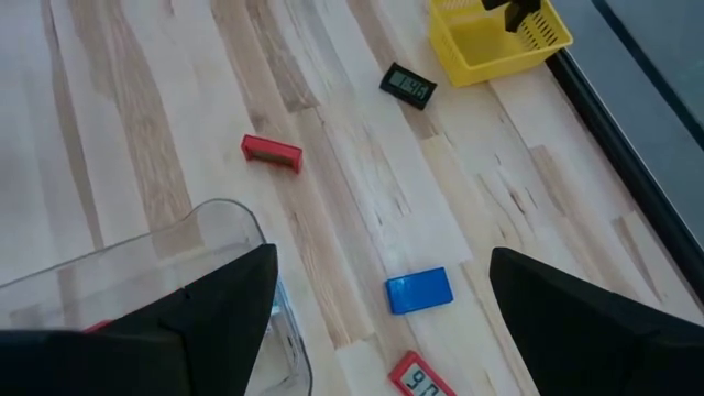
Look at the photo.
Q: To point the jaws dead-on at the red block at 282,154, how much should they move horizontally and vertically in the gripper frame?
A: 3.3in left, 1.2in down
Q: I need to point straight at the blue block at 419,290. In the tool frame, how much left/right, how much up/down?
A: 2.3in right, 6.1in down
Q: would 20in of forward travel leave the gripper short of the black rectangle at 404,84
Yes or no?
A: No
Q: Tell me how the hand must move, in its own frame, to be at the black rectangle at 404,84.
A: 2.1in right, 1.4in up, 14.4in forward
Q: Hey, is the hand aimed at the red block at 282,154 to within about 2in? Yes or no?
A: No
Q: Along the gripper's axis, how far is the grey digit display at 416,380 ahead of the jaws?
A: About 6.2in
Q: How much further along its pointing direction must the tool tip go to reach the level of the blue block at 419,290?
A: About 8.2in
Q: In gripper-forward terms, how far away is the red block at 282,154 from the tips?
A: About 10.5in
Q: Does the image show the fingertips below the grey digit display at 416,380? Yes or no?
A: No
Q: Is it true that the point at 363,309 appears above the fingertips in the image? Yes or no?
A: No
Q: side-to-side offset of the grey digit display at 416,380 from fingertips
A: 2.0in right
